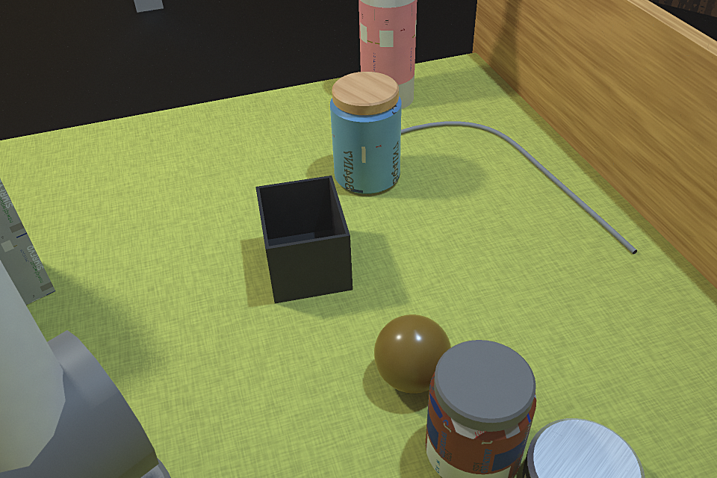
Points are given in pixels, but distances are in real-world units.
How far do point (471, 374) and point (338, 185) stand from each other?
0.38 m

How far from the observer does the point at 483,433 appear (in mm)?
457

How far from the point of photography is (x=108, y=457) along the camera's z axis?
38.2 cm

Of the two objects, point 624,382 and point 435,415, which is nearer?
point 435,415

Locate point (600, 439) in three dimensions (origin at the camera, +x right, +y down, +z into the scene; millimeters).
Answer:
(185, 154, 503)

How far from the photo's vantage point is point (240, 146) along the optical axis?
0.87 metres

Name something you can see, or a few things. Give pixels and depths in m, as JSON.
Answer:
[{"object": "jar", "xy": [479, 411], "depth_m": 0.451}]

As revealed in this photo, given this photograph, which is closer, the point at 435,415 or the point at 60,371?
the point at 60,371

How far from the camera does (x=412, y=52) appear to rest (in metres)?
0.89

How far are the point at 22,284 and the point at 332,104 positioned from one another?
0.37 metres

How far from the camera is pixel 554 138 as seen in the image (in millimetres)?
867

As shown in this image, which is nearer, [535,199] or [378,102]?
[378,102]

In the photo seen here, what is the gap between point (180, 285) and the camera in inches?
27.00

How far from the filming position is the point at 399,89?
910 millimetres

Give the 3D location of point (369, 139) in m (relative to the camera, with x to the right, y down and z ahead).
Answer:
(0.012, -0.111, 0.731)

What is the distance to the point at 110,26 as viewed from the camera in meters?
2.81

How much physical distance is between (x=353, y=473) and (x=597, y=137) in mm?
505

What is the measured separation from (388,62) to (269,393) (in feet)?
1.61
